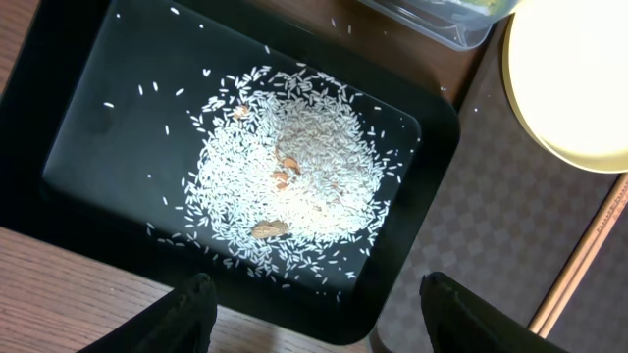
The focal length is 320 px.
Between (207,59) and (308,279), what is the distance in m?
0.184

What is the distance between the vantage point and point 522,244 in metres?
0.272

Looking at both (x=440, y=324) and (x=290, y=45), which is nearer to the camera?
(x=440, y=324)

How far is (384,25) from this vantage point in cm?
24.4

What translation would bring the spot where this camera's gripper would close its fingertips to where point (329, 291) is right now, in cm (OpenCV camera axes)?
(1.1, 5.9, 16.2)

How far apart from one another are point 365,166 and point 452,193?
0.078 meters

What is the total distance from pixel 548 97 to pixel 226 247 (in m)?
0.287

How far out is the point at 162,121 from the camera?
0.756 feet

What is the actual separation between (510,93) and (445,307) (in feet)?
0.765

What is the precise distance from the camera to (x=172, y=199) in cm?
23.6

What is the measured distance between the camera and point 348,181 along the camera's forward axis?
248 millimetres

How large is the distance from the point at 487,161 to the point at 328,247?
0.149 meters

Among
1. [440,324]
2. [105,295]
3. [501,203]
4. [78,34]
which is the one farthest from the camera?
[501,203]

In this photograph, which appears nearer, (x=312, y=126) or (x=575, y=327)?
(x=312, y=126)

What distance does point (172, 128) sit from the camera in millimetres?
232

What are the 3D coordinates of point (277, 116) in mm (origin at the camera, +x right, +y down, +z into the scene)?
(-30, -46, 238)

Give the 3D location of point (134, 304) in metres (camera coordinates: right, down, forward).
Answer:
(-0.139, 0.098, 0.242)

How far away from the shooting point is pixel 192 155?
0.770 feet

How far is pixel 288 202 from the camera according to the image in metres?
0.244

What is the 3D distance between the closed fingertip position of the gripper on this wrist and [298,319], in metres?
0.152

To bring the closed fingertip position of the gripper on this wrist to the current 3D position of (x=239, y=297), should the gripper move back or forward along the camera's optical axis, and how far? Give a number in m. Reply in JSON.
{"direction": "forward", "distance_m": 0.129}

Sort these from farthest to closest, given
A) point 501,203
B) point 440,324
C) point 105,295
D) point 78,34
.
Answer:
point 501,203
point 105,295
point 78,34
point 440,324

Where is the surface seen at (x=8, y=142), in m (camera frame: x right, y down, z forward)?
(-0.191, -0.021, 0.195)

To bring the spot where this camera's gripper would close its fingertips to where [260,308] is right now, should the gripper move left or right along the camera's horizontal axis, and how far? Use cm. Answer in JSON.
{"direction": "left", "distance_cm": 3.8}

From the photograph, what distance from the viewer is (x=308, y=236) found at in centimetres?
25.0

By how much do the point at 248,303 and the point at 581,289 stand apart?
0.292m

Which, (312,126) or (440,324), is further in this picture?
(312,126)
